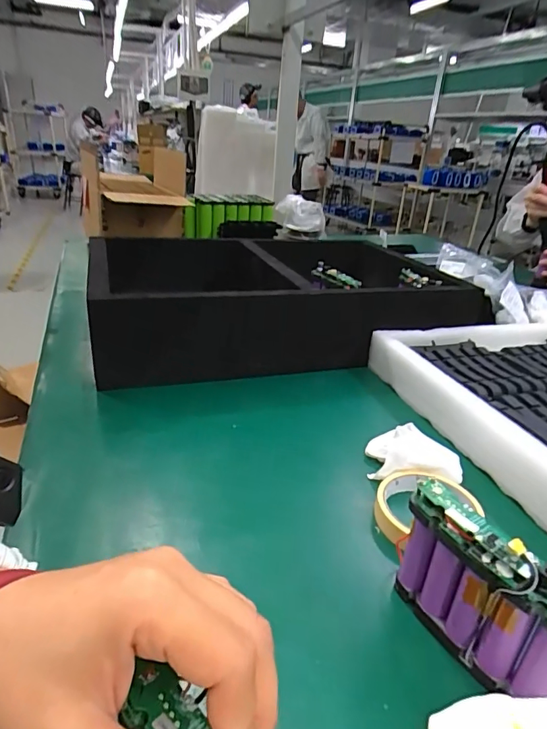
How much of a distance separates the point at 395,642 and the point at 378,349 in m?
0.39

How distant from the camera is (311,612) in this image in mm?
327

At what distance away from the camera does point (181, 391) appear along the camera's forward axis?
0.56 m

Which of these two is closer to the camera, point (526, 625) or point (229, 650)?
point (229, 650)

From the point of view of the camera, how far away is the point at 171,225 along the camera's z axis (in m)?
1.05

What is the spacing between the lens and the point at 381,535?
380 mm

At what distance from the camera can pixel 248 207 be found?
46.29 inches

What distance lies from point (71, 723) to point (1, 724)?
0.02 meters

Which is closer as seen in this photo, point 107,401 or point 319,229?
point 107,401

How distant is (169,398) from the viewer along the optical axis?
1.802 feet

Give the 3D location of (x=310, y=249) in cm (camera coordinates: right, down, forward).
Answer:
(7.6, -23.6, 93.5)

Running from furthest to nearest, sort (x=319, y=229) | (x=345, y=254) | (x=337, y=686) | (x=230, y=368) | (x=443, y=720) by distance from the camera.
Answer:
1. (x=319, y=229)
2. (x=345, y=254)
3. (x=230, y=368)
4. (x=337, y=686)
5. (x=443, y=720)

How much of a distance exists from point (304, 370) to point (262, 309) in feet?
0.39

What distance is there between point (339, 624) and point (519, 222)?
48.98 inches

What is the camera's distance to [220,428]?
0.51 m

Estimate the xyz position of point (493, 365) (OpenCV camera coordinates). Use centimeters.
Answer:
(28.9, 0.1, 59.9)

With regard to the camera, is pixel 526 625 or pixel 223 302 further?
pixel 223 302

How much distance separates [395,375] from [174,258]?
0.45 metres

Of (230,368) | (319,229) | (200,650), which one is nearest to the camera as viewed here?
(200,650)

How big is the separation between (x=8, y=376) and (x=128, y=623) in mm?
1542

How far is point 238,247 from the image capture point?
2.683 feet

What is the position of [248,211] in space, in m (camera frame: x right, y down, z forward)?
(-0.066, -0.398, 1.185)

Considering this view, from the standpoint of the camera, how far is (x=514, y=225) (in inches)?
48.94
